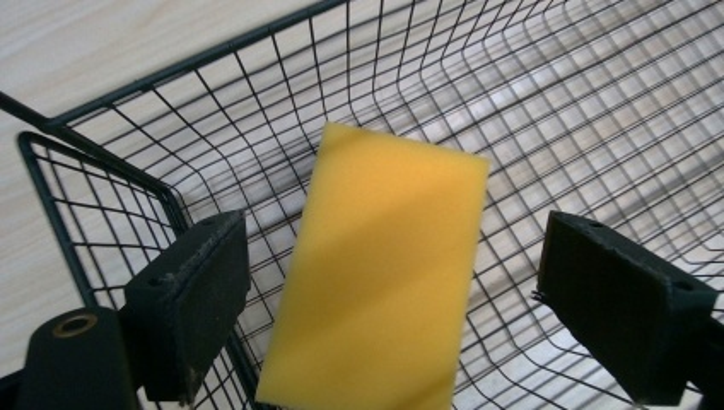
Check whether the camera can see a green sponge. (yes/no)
no
